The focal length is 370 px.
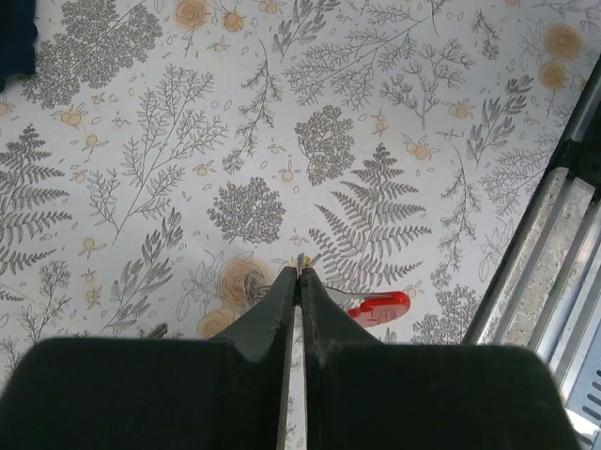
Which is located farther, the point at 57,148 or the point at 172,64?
the point at 172,64

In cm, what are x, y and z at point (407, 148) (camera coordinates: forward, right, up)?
(32.7, 9.3, 7.3)

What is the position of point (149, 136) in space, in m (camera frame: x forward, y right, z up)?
(0.310, -0.130, 0.080)

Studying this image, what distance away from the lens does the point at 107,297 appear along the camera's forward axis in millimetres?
285

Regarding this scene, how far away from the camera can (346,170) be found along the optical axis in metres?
0.319

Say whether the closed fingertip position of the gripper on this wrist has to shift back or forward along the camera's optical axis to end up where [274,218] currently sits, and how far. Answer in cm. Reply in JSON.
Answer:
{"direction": "forward", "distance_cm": 15.7}

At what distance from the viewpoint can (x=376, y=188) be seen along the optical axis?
0.318 metres

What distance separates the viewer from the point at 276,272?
0.982 ft

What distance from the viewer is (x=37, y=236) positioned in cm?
28.9

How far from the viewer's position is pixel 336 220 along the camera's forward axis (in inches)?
12.22

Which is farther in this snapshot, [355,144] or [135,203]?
[355,144]

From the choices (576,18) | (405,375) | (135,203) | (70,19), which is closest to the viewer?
(405,375)

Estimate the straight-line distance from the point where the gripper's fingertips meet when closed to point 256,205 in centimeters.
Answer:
16.6

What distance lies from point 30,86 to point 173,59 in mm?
122

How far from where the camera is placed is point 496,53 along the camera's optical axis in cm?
35.1

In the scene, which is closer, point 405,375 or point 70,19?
point 405,375

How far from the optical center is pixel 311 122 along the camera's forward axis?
12.73 inches

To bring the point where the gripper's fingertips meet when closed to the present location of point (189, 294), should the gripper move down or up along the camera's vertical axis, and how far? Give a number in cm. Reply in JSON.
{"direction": "down", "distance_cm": 3.3}

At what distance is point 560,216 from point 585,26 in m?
0.202

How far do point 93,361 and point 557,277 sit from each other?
14.80 inches

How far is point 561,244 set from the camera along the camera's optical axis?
324 millimetres

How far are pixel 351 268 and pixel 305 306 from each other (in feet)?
0.672

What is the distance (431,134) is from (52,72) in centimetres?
33.8

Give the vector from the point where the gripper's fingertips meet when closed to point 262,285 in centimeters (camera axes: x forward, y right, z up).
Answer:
(14.7, -2.9, -2.6)

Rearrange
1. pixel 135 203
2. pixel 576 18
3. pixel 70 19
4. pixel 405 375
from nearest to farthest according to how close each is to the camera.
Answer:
pixel 405 375, pixel 135 203, pixel 70 19, pixel 576 18

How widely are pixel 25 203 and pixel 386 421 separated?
35.1 cm

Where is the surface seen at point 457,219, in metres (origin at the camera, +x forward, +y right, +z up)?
(0.319, 0.136, 0.009)
